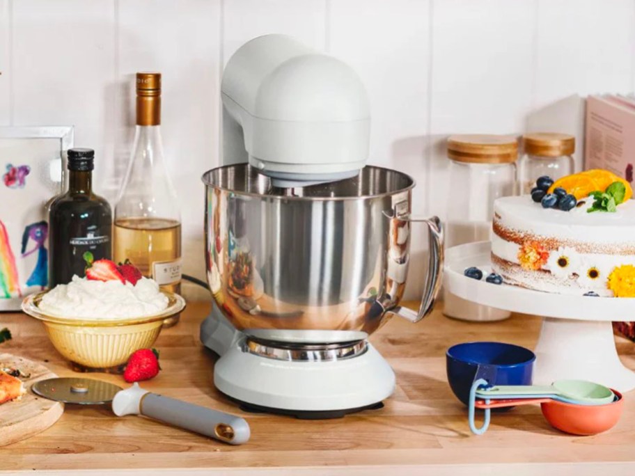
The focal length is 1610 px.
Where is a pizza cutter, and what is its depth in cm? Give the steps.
Position in the image: (146, 406)
Edge pixels: (33, 383), (248, 431)
Size in pixels = √((248 − 33)² + (431 − 383)²) = 220 px
True size ≈ 20.6 cm
Depth = focal length × true size / size in pixels = 1610 × 20.6 / 220 = 150.8 cm
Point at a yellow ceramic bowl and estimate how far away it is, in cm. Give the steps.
Position in the image: (102, 334)
Edge pixels: (49, 335), (184, 307)
Size in pixels = √((184 − 49)² + (335 − 307)²) = 138 px
True size ≈ 13.9 cm
Depth = focal length × true size / size in pixels = 1610 × 13.9 / 138 = 162.2 cm
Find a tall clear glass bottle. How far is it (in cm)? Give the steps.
Position in the image: (148, 200)
Edge pixels: (144, 72), (165, 325)
Size in pixels = √((165 − 144)² + (325 − 72)²) = 254 px
True size ≈ 29.3 cm
Depth = focal length × true size / size in pixels = 1610 × 29.3 / 254 = 185.7 cm
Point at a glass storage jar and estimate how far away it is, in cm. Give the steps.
Position in the image: (477, 203)
Edge pixels: (464, 319), (482, 135)
Size in pixels = √((482 − 464)² + (319 − 135)²) = 185 px
True size ≈ 21.8 cm
Depth = focal length × true size / size in pixels = 1610 × 21.8 / 185 = 189.7 cm
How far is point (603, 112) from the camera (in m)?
1.90
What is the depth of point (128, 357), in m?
1.65
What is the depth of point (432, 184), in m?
1.96
